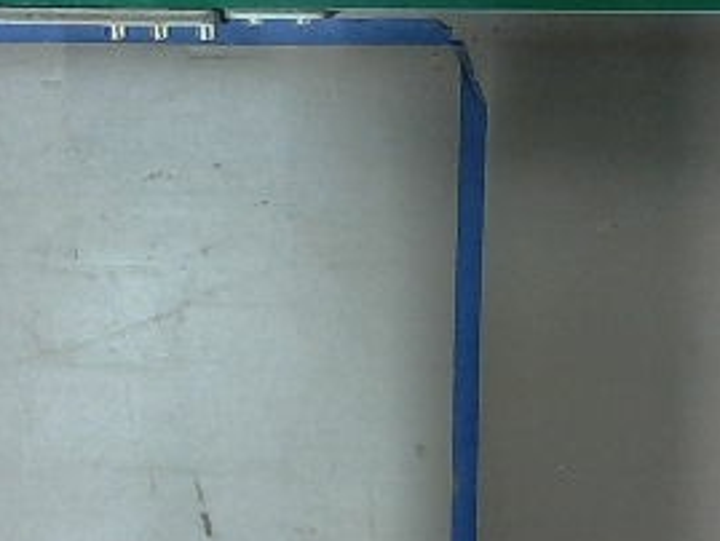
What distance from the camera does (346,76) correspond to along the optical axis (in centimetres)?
45.8

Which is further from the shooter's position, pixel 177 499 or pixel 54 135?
pixel 177 499

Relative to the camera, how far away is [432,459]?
0.491 meters

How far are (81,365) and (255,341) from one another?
6.8cm

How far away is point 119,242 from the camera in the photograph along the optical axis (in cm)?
47.3

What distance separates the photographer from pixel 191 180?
46.7 centimetres

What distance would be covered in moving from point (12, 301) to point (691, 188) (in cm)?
26.2

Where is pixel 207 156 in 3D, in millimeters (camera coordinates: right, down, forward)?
(-57, -43, 465)

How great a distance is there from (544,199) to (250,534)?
17.6 cm

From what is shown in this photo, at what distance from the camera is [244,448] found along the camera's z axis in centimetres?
49.1

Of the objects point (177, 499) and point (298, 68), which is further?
point (177, 499)

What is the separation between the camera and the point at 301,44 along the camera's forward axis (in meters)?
0.455

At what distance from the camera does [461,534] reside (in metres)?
0.498

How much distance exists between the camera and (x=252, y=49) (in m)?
0.456

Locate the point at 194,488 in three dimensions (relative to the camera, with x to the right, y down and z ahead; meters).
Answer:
(-0.065, 0.085, 0.495)

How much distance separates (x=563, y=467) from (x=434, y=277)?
92mm

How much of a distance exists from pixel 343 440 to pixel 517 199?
0.116 m

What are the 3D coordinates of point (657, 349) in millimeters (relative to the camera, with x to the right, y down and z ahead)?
(114, 30, 480)

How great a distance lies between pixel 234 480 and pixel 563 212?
16.6cm

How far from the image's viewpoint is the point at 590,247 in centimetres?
47.1

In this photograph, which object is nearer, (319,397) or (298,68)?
(298,68)
